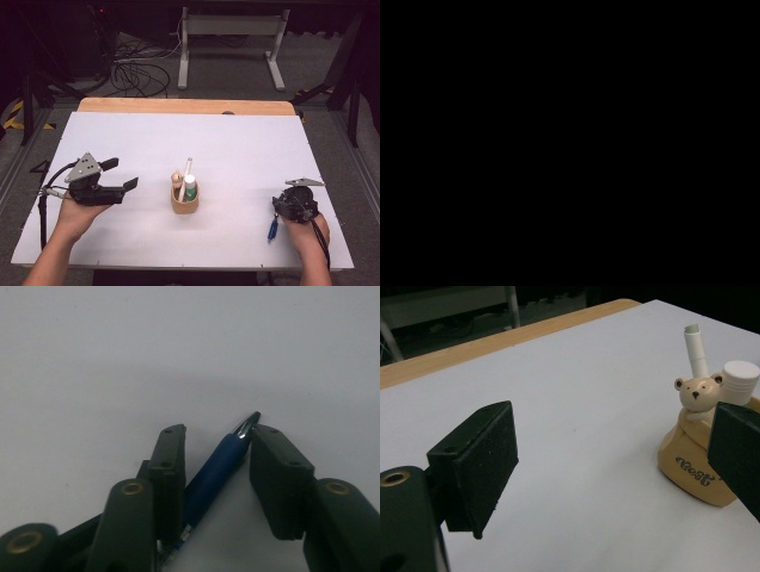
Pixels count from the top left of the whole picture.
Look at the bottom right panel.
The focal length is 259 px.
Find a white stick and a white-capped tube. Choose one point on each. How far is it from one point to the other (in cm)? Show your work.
White stick: pixel (698, 350), depth ≈ 20.2 cm
White-capped tube: pixel (740, 378), depth ≈ 18.5 cm
Difference across the image ≈ 3.5 cm
Depth difference = 20.2 - 18.5 = 1.7 cm
Total distance = √(difference across the image² + depth difference²) = √(3.5² + 1.7²) = 3.9 cm
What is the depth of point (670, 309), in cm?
57.9
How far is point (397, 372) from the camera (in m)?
0.380
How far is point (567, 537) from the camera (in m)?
0.201
